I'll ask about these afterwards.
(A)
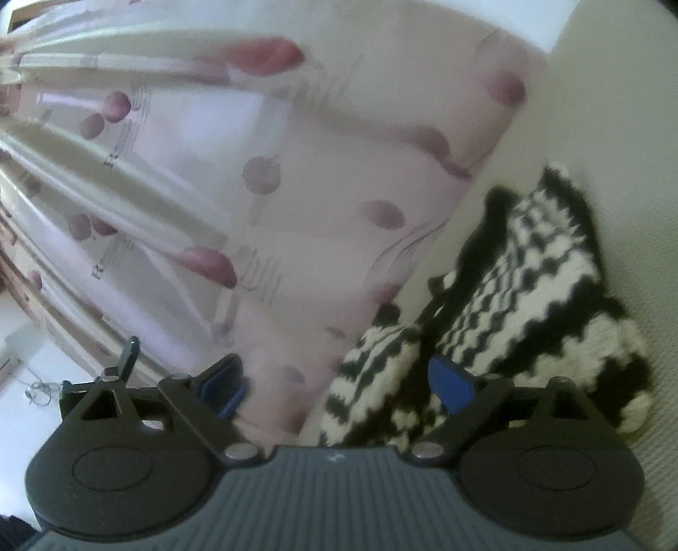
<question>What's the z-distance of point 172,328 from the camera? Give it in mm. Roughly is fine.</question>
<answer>That's 841 millimeters.</answer>
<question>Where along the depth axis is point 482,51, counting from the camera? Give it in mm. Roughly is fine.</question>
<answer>Roughly 333 millimeters from the viewpoint.</answer>
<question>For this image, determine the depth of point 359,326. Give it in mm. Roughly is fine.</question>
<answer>669 millimeters from the camera.</answer>
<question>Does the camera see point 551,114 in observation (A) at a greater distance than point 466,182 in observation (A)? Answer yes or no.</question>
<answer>no</answer>
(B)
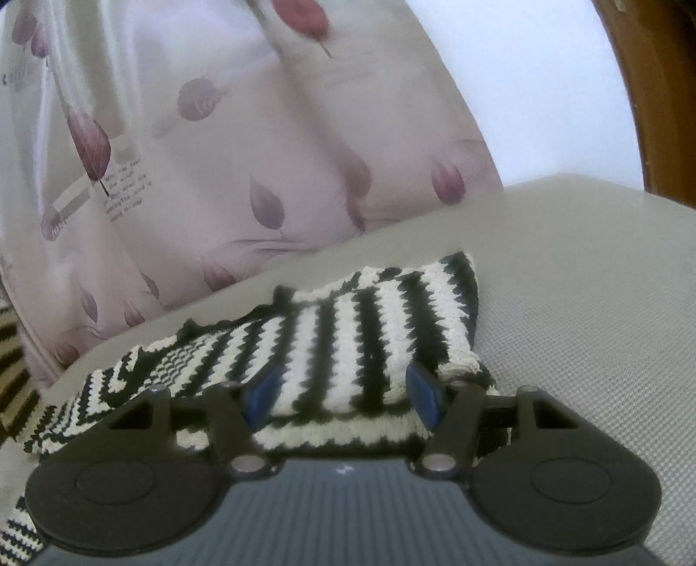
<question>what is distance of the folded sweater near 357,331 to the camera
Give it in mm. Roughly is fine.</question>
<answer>The camera is 253 millimeters from the folded sweater near 357,331.</answer>
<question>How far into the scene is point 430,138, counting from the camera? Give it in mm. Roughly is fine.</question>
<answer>The camera is 460 millimeters from point 430,138.</answer>
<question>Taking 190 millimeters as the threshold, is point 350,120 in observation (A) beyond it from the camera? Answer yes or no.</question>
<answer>yes</answer>
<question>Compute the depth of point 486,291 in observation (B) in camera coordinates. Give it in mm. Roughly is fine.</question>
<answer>It's about 260 millimeters away.</answer>
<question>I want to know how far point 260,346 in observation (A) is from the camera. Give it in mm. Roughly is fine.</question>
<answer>It's roughly 815 millimeters from the lens.</answer>
